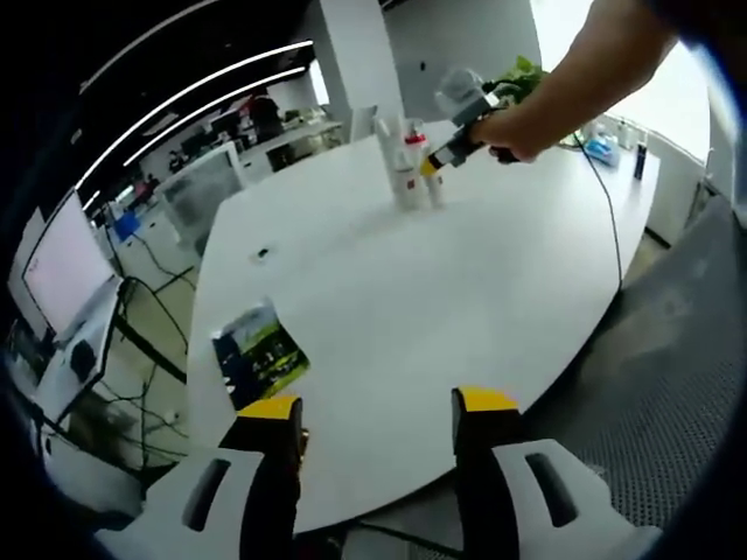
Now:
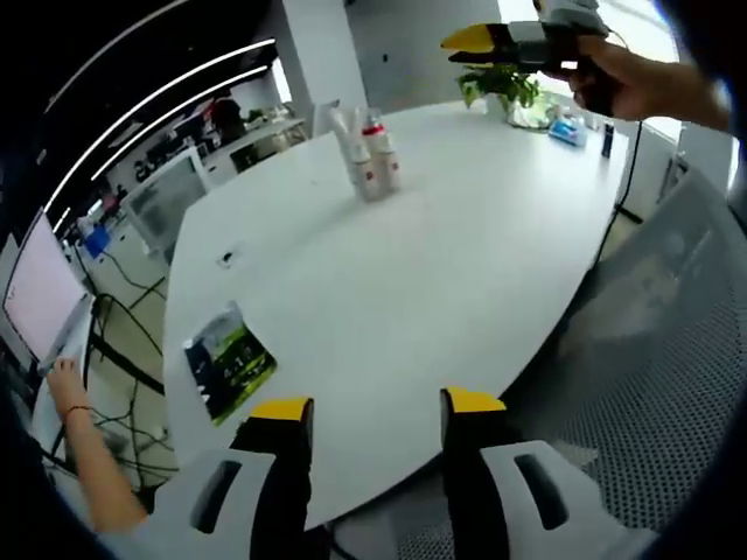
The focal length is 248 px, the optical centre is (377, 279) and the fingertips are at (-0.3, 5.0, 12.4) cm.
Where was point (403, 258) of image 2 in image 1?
[440, 269]
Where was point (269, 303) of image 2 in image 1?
[301, 302]
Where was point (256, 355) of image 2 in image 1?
[288, 352]
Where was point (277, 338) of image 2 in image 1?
[310, 337]
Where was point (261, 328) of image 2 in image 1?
[294, 326]
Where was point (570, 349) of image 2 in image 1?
[593, 372]
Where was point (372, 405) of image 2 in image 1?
[396, 409]
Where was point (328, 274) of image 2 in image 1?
[365, 279]
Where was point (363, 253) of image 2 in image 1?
[401, 261]
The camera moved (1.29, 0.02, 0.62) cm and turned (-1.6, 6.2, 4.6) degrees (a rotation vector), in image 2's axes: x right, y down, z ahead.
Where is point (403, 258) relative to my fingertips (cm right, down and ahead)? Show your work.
Match in image 1: (440, 269)
Lens distortion: small
With the camera's turn undone = (440, 269) rotated by (1.6, -6.2, -4.6) degrees = (411, 258)
Shift in x = 411 - 403 = 8 px, too small to triangulate
Estimated depth ~ 32.8 cm
Right of the camera = (x - centre x) * depth / focal length = (403 - 377) * 32.8 / 248 = 3.4 cm
Down from the camera = (y - centre y) * depth / focal length = (258 - 279) * 32.8 / 248 = -2.8 cm
From the fingertips = (right, down, depth) - fingertips = (3.4, -2.8, 32.8) - (-0.3, 5.0, 12.4) = (3.7, -7.8, 20.4) cm
Between the fingers? no
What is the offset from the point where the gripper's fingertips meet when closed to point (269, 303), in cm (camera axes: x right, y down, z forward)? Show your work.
Match in image 1: (301, 302)
Lens distortion: small
With the camera's turn undone = (301, 302) rotated by (1.6, -6.2, -4.6) degrees = (273, 303)
Shift in x = 273 - 269 = 4 px, too small to triangulate
Estimated depth ~ 31.7 cm
Right of the camera ~ -15.0 cm
Down from the camera ~ 3.3 cm
From the fingertips = (right, down, depth) - fingertips = (-15.0, 3.3, 31.7) - (-0.3, 5.0, 12.4) = (-14.7, -1.7, 19.3) cm
Between the fingers? no
